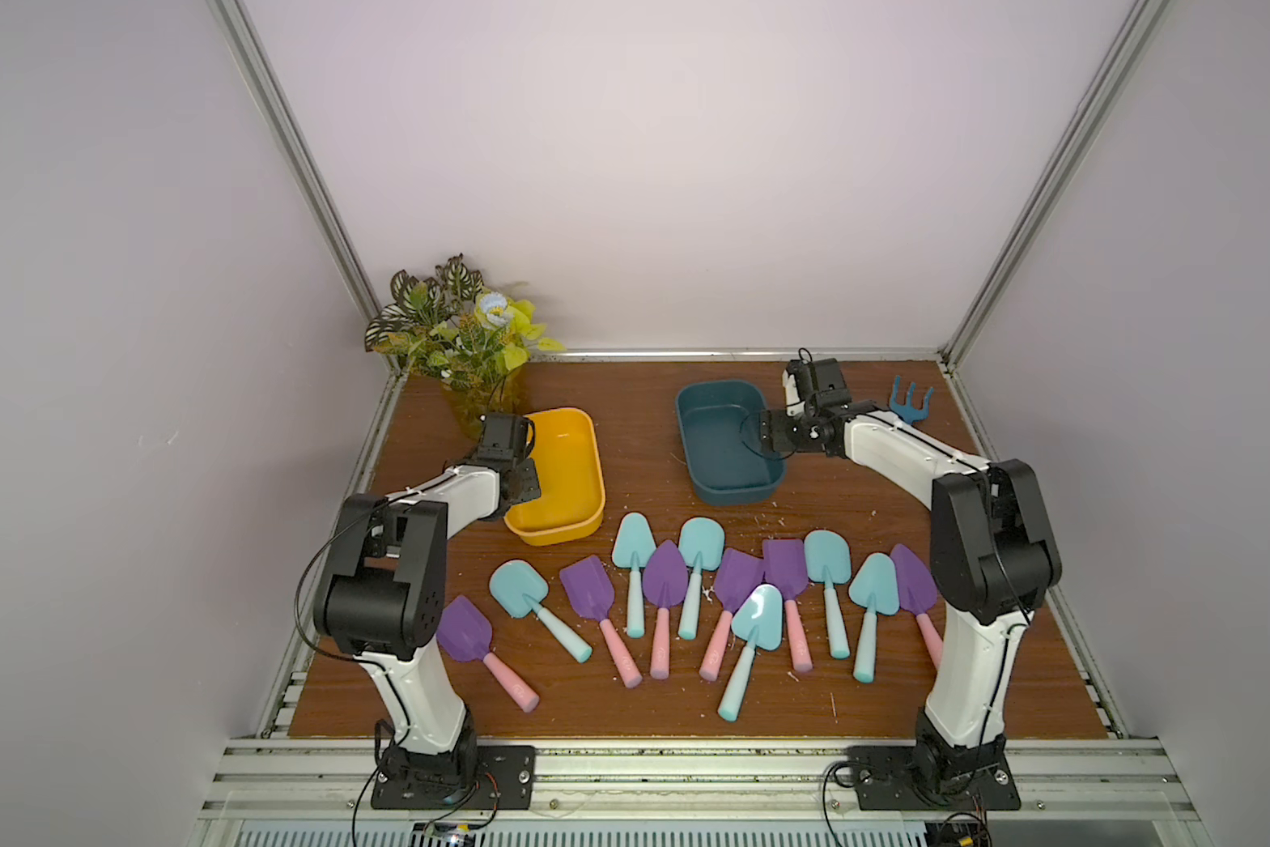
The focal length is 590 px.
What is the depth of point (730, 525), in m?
0.982
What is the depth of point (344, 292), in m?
1.098
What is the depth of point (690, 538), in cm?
95.2
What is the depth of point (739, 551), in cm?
93.4
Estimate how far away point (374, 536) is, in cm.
55.5
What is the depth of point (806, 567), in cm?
91.7
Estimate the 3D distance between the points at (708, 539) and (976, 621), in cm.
44.9
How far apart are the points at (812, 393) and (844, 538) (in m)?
0.285
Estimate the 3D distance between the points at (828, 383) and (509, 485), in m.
0.448
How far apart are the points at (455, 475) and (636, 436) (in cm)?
50.8
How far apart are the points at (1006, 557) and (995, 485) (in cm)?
7.0
